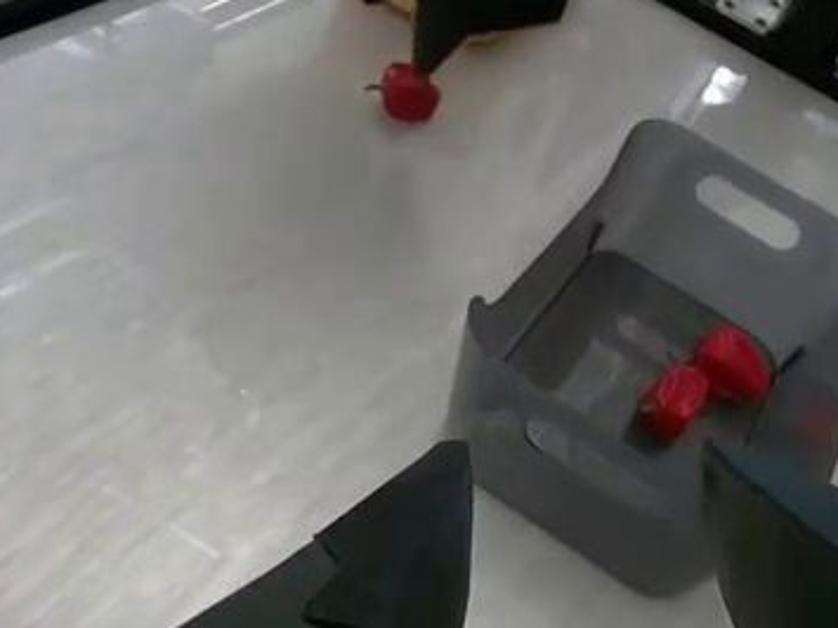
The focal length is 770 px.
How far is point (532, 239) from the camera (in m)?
0.42
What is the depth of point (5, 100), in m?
0.37
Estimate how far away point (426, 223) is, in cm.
40.3
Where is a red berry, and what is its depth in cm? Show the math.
Pixel: (407, 93)
Edges: (383, 76), (430, 112)
Size in pixels = √((430 − 383)² + (112 − 76)²) = 59 px
Physical size ≈ 3.3 cm
Depth = focal length × physical size ÷ size in pixels = 770 × 3.3 ÷ 59 = 43.1 cm
